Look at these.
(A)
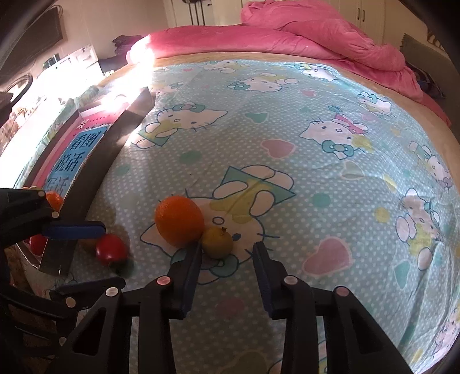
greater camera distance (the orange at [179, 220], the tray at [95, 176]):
the tray
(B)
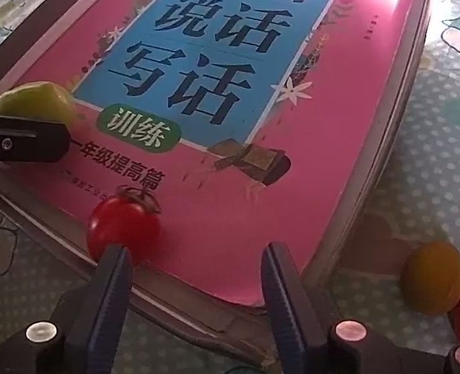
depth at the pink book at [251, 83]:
19.5 cm
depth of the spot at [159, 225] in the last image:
15.4 cm
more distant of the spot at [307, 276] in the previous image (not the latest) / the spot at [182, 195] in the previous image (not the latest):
the spot at [182, 195] in the previous image (not the latest)
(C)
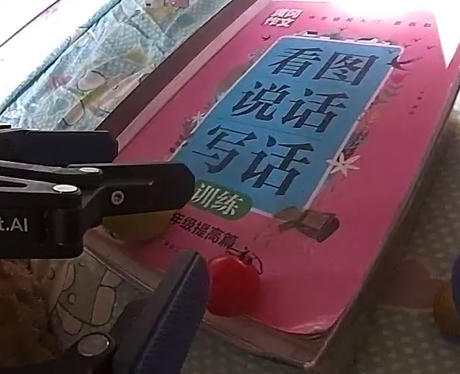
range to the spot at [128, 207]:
15.2 cm
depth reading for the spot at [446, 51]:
26.7 cm
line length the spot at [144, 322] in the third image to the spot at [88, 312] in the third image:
18.5 cm
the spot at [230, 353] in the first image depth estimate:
8.0 cm
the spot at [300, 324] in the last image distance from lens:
18.4 cm
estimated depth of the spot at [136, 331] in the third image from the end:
9.0 cm
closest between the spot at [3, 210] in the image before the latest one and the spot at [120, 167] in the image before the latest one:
the spot at [3, 210] in the image before the latest one
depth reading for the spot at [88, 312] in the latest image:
25.8 cm
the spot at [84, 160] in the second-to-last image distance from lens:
19.1 cm
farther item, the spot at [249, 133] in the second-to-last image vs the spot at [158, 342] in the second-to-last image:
the spot at [249, 133] in the second-to-last image
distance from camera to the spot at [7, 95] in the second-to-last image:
16.8 cm
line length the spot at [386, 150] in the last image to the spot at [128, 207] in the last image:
15.0 cm
